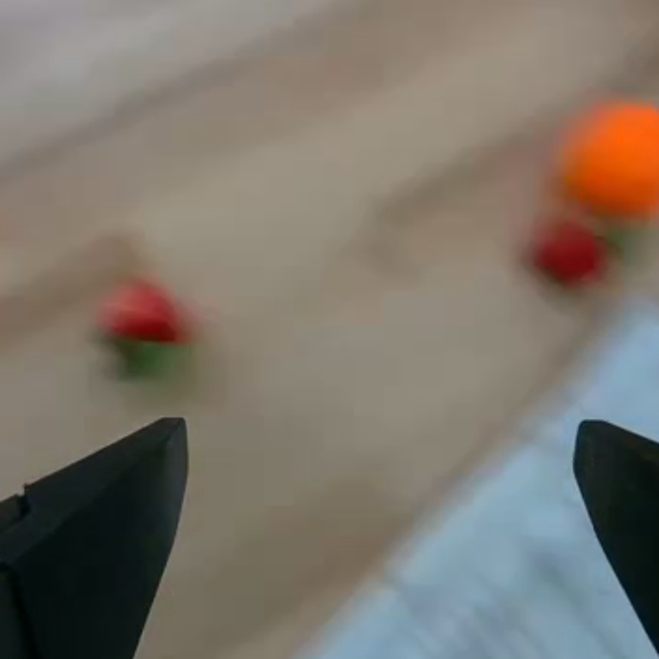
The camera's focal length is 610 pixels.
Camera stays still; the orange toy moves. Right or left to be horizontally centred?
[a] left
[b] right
[a]
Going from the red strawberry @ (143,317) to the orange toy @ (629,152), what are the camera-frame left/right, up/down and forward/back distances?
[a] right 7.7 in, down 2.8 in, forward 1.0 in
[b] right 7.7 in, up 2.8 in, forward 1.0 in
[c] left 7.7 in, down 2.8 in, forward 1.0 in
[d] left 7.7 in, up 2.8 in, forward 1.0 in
[b]
